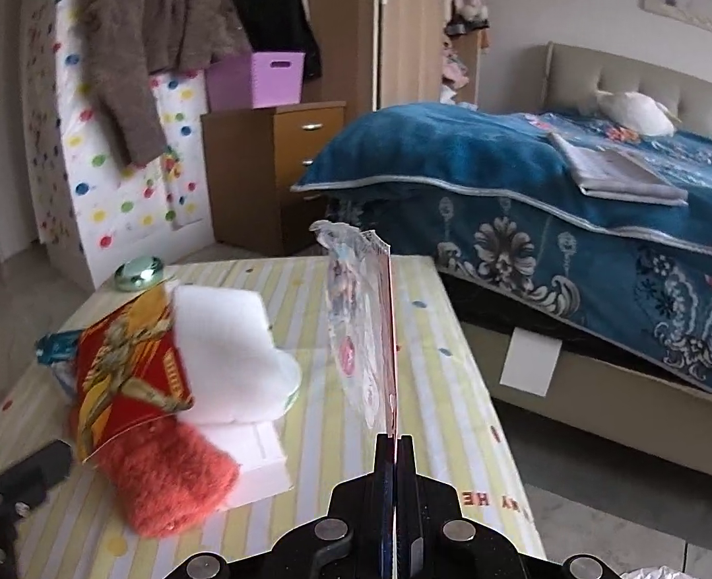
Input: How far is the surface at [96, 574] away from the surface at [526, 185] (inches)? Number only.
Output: 21.4
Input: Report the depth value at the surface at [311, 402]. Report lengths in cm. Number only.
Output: 27.8
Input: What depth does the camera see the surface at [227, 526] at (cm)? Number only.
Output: 18.8
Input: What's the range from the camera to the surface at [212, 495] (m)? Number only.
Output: 0.187
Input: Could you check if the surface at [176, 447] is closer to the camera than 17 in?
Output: Yes.
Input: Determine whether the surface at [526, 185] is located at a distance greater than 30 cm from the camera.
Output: Yes.
